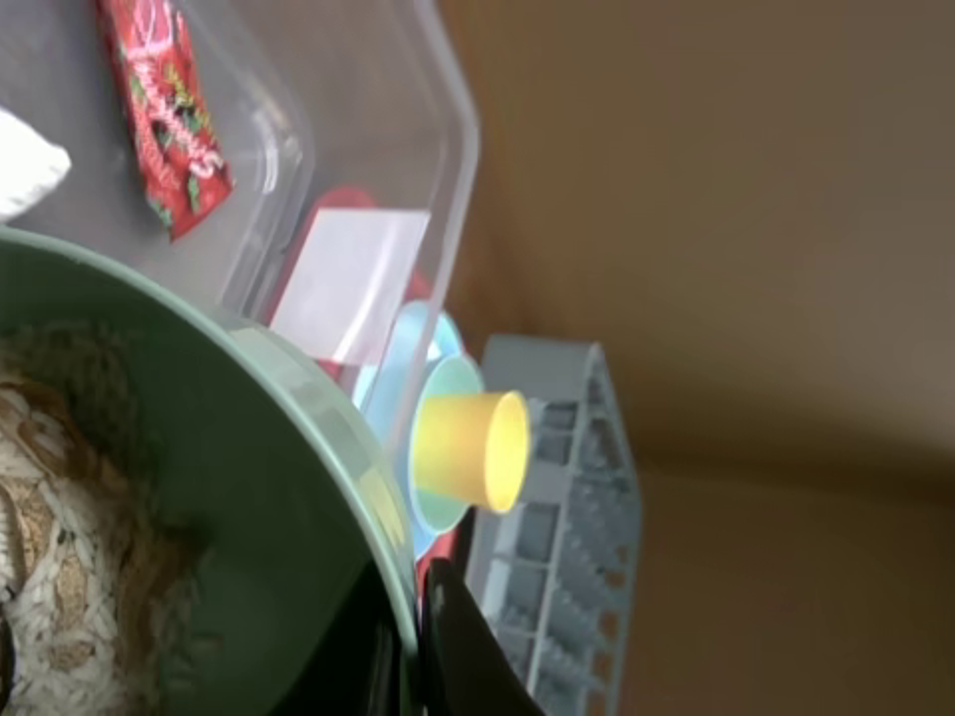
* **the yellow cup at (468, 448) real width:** 7.9 cm
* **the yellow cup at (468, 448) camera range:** 38.1 cm
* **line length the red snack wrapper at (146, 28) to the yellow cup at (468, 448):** 26.1 cm
